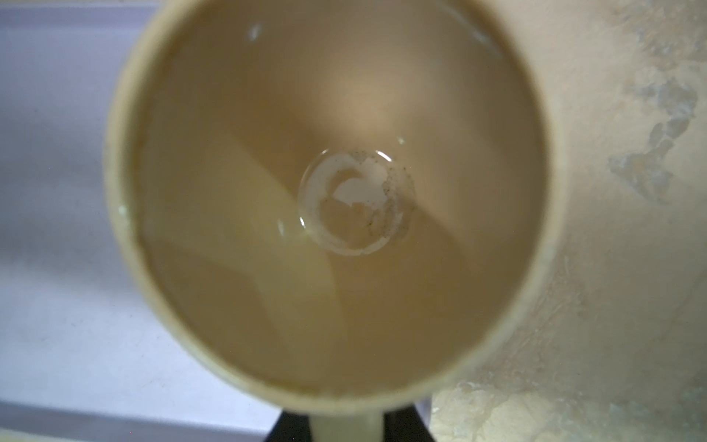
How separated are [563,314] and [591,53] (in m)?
0.128

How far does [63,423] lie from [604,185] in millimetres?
318

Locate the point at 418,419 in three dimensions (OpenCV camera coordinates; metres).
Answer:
(0.017, 0.046, 0.061)

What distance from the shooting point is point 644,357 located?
0.126 meters

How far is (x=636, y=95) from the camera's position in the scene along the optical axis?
12.8 cm

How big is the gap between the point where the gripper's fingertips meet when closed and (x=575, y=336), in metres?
0.123

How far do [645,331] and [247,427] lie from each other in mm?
214

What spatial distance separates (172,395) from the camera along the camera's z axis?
14.0 cm

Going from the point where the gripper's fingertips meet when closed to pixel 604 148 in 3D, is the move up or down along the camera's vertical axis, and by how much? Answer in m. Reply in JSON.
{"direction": "up", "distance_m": 0.084}

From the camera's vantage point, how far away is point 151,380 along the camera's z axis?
141mm

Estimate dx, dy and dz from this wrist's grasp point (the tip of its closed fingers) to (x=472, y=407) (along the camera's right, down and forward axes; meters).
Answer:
(0.066, 0.043, 0.037)

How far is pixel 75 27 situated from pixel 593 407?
13.60 inches

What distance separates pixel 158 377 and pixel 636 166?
0.278 m

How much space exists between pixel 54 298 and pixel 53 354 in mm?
31

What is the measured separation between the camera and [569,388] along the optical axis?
0.128 meters

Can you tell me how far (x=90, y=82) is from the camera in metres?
0.145

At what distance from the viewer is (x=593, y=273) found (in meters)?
0.128

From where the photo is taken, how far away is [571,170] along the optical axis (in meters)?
0.130

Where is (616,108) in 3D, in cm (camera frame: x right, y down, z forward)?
(13.9, -5.3, 12.9)

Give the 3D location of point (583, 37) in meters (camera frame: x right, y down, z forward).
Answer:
(0.123, -0.088, 0.130)

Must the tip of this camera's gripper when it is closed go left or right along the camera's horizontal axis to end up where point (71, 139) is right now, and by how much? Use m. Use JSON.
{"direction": "left", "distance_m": 0.162}

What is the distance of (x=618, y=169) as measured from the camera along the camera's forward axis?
128 millimetres
